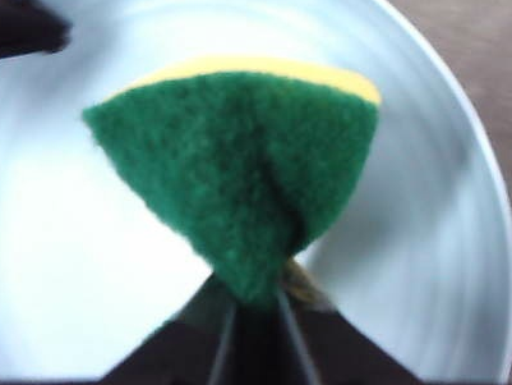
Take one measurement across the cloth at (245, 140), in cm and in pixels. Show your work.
True span ≈ 4.0 cm
Opposite edges: (162, 221), (307, 81)
Span in pixels = √((307 - 162)² + (221 - 81)²) = 202 px
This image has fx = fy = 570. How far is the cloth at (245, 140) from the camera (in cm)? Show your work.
Distance = focal length · true span / span in pixels = 570 · 4.0 / 202 = 11.3 cm
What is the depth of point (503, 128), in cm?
30.3
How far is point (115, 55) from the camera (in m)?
0.230
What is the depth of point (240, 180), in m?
0.108
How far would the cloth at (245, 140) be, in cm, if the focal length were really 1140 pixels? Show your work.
Distance = focal length · true span / span in pixels = 1140 · 4.0 / 202 = 22.6 cm
